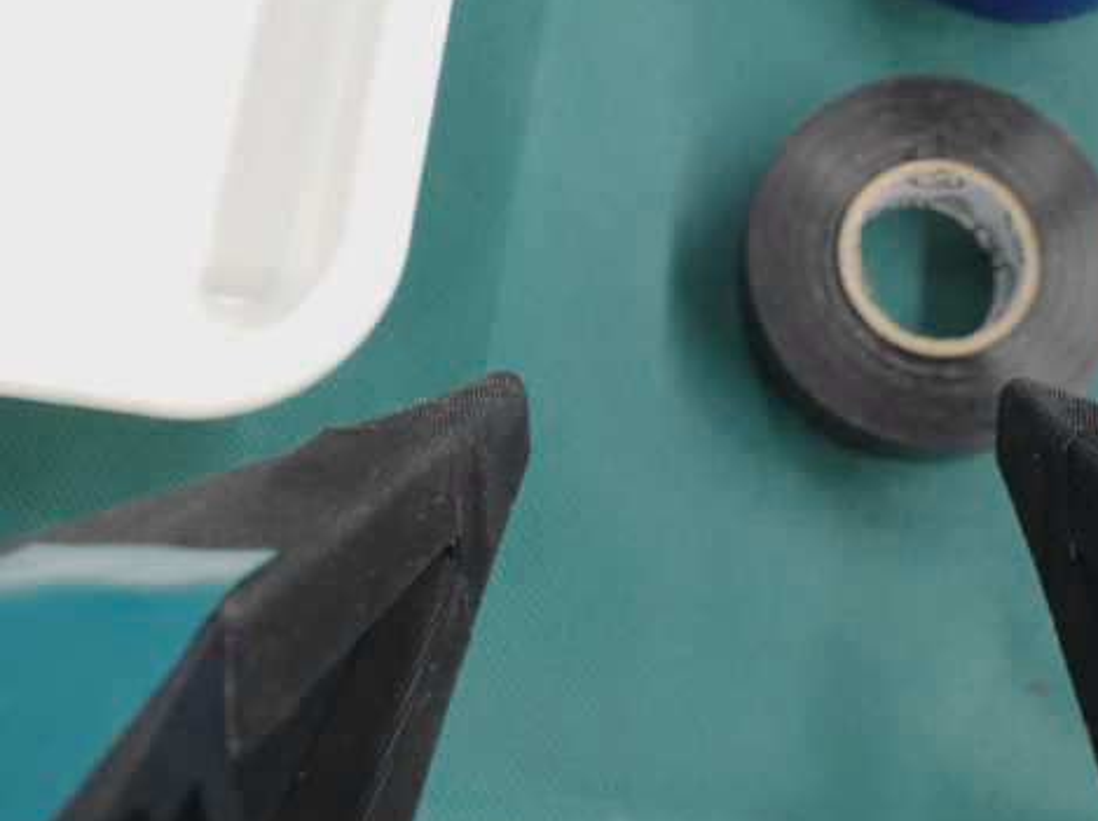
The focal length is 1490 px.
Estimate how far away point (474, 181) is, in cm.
28.0
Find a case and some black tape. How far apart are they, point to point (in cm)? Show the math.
Case: pixel (188, 80), depth ≈ 27.6 cm
Black tape: pixel (937, 398), depth ≈ 26.4 cm
Offset across the image ≈ 14.9 cm
Depth offset = 27.6 − 26.4 = 1.2 cm
Straight-line distance = √(offset across the image² + depth offset²) = √(14.9² + 1.2²) = 14.9 cm
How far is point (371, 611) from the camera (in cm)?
11.5
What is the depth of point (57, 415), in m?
0.26
